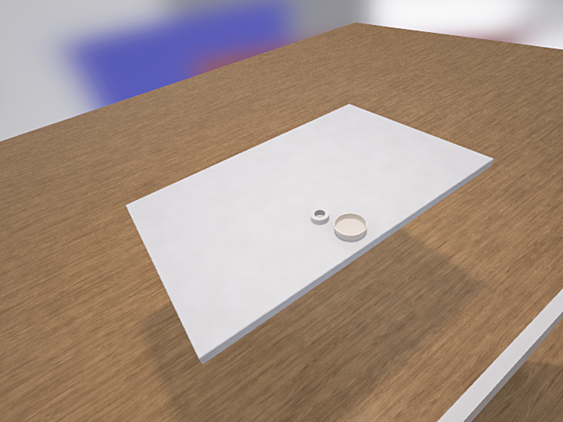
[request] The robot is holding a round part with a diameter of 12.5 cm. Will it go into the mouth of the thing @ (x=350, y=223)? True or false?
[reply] false
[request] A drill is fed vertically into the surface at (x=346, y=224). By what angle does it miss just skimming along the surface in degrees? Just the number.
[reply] 90
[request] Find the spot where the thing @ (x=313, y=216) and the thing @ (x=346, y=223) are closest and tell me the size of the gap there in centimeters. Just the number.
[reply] 2.6
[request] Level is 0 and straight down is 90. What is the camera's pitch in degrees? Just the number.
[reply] 41
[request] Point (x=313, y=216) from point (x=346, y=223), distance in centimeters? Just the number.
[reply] 9.5
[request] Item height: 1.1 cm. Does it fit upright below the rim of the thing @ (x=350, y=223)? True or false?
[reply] true
